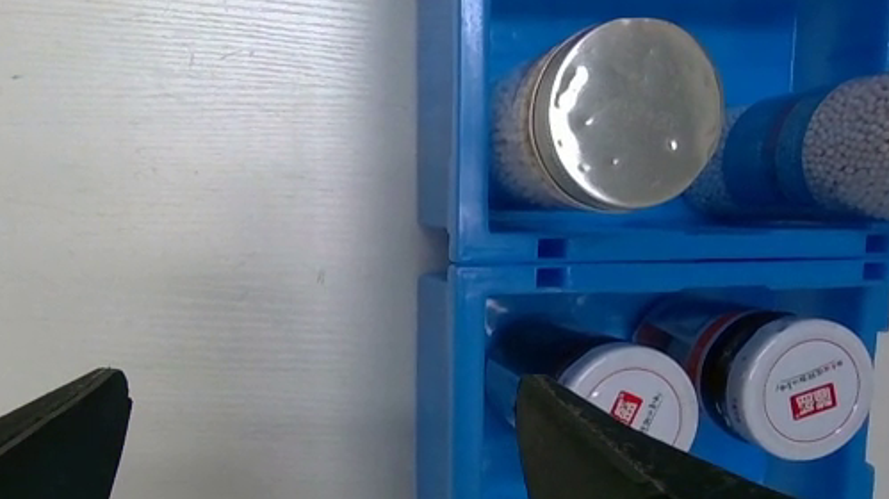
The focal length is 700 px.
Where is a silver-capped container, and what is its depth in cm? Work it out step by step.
Pixel: (608, 125)
Edge pixels: (494, 114), (722, 114)
Span in pixels = 722 - 494 = 228 px
Physical span ~ 7.1 cm
Distance = focal length * physical span / span in pixels = 700 * 7.1 / 228 = 21.8 cm
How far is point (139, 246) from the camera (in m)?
0.344
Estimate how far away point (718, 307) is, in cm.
34.1
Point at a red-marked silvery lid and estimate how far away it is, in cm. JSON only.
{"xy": [631, 382], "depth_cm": 28.0}
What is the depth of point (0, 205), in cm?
33.3
